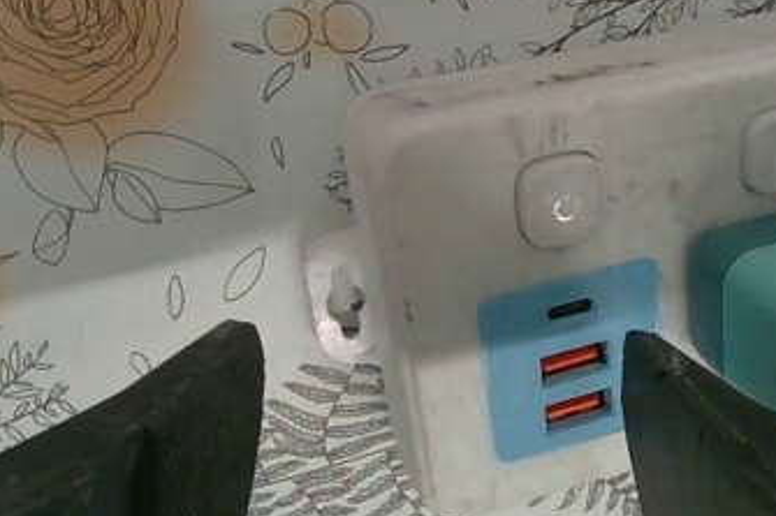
How far am I from the socket strip, measured at the fingertips (cm)? Tell me briefly. -> Approximately 6.2 cm.
Compute the distance along the gripper's forward axis from the finger tips to the blue USB block at (x=550, y=334). In cm, please. Tell me briefly. -> Estimated 0.7 cm.
Is the blue USB block at (x=550, y=334) positioned to the left or right of the gripper in this frame? Tell me briefly. -> Easy: right.
